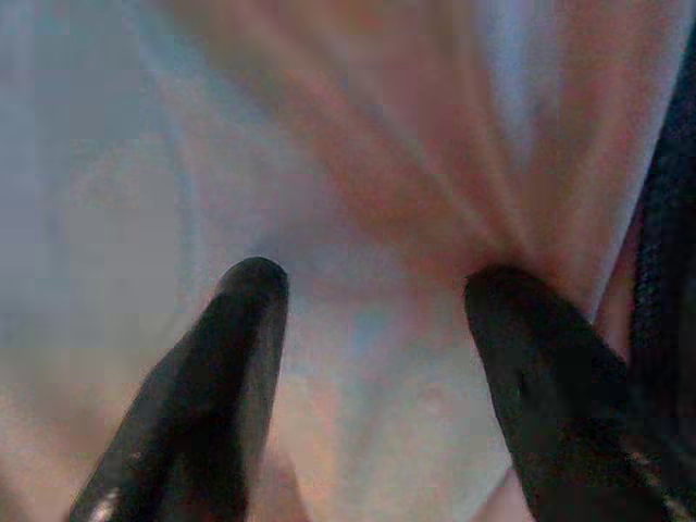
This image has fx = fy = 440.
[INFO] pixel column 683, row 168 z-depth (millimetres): 69
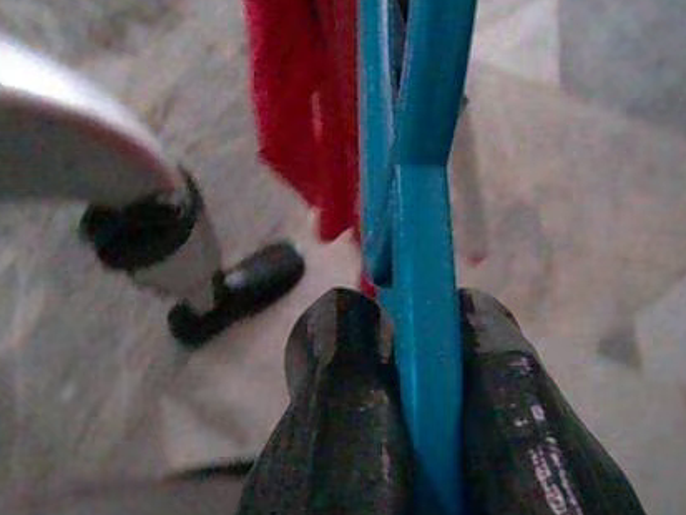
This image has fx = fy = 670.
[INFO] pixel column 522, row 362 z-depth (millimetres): 69
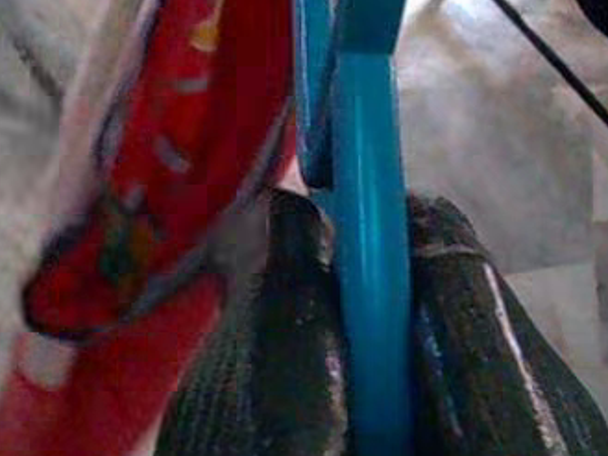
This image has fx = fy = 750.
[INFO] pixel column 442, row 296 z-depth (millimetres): 67
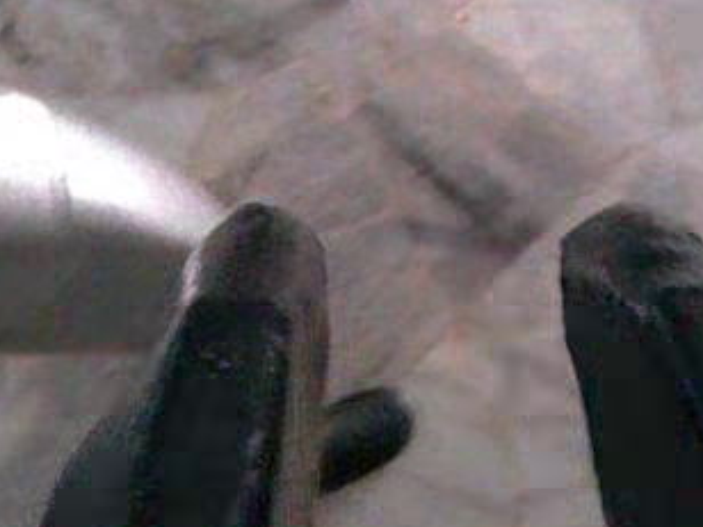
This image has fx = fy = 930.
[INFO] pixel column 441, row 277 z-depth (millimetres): 785
